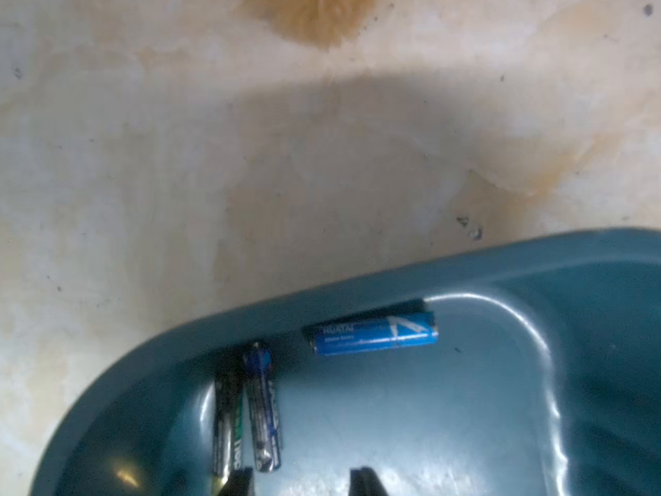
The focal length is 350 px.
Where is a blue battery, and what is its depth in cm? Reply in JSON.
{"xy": [394, 331], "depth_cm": 11.9}
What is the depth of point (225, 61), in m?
0.123
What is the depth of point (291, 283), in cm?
12.9
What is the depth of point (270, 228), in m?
0.128
